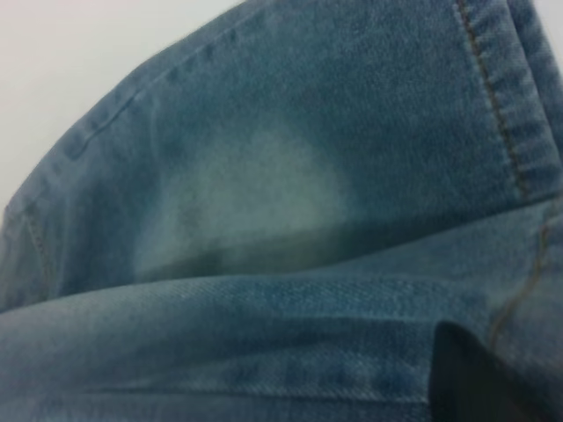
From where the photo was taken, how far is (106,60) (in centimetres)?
36.6

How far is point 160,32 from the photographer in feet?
1.088

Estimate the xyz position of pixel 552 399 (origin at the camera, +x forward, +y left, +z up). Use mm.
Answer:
(104, -53, -36)

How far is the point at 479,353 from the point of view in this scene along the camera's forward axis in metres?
0.107

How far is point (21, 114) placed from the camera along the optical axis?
0.440 m

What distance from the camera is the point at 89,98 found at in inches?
15.02

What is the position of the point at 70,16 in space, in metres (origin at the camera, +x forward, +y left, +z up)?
(0.388, 0.148, 0.144)

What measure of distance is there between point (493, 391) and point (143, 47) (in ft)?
1.014

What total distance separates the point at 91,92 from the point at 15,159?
0.389 ft

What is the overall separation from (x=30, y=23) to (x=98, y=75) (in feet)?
0.328

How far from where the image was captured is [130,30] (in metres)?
0.349

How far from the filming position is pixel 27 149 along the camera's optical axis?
17.25 inches

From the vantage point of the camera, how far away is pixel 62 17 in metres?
0.395

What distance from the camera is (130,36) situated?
34.9 centimetres

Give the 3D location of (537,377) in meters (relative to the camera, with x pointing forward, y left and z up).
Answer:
(0.109, -0.053, -0.033)
